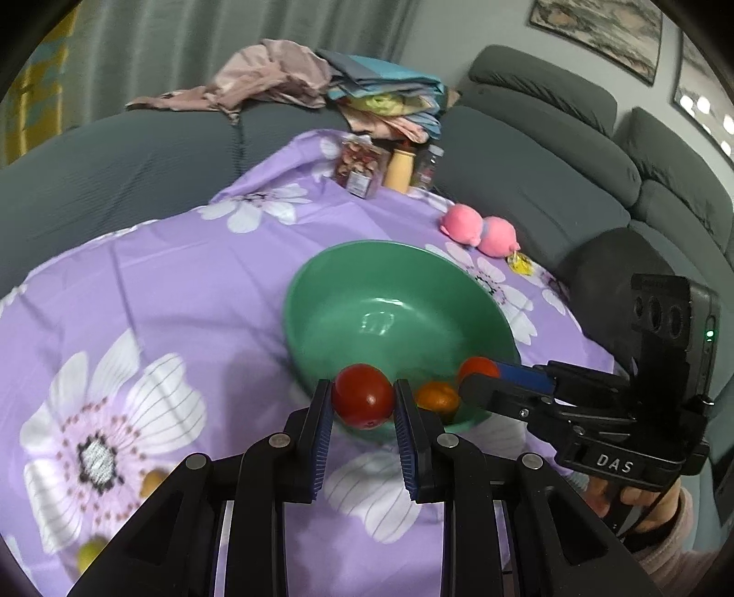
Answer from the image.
How far would I have to move to get from the purple flowered cloth at column 161, row 285 to the pink plush toy at column 477, row 230 in a straight line, in m? A rough figure will do. Answer in JSON.
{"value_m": 0.57}
I need to know which of the green bowl and the jar is farther from the camera. Answer in JSON.
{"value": "jar"}
I'm trying to tell which is farther from the camera, the grey sofa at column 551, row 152 or the red tomato. Answer in JSON.
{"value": "grey sofa"}
Which is farther from the spot the photo was taken from, the orange fruit or the pink plush toy? Answer in JSON.
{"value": "pink plush toy"}
Exceeds 0.04 m in width: the red tomato? Answer in JSON.
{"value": false}
